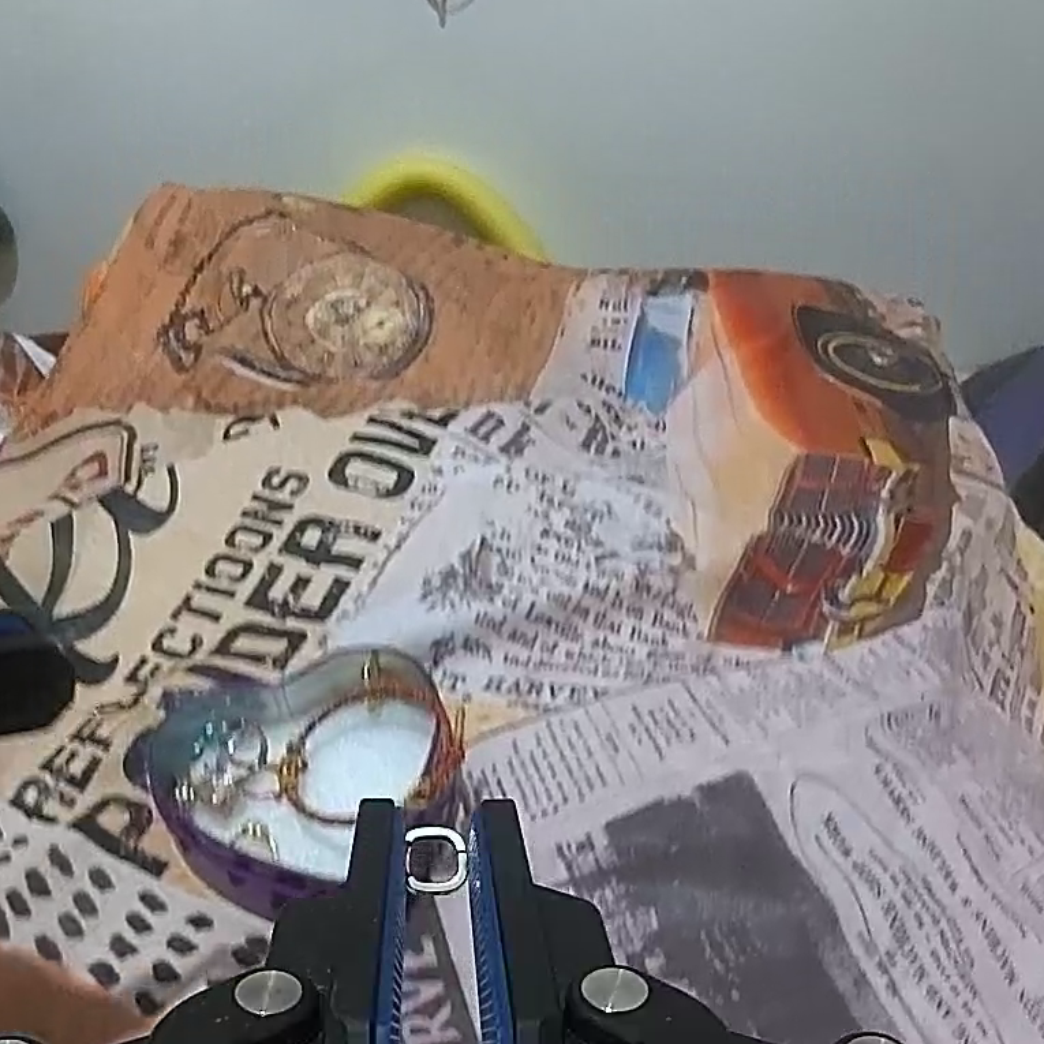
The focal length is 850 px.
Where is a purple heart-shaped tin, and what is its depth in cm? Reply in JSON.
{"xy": [229, 874], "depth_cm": 24.1}
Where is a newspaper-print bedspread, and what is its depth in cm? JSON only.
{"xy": [790, 811], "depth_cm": 25.4}
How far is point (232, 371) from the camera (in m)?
0.566
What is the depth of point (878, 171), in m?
1.085
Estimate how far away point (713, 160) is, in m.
1.161
